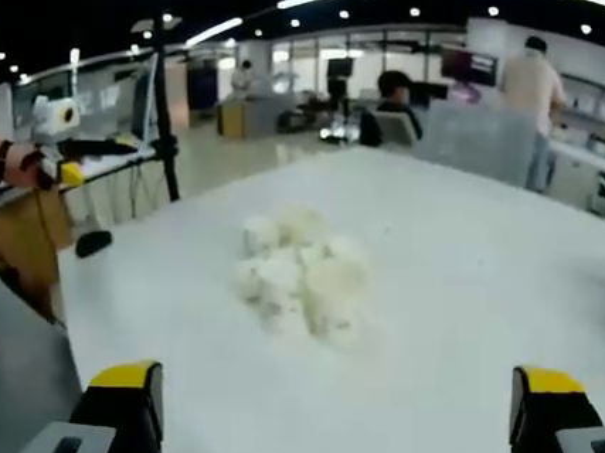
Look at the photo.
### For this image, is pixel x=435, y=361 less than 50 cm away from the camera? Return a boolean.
True

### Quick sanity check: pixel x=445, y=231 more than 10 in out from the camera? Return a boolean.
True

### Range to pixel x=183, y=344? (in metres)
0.339 m.

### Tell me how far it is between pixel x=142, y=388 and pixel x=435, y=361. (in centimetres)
31.8 cm.

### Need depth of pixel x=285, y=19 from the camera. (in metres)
5.277 m.

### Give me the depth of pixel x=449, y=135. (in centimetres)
101.8 cm.

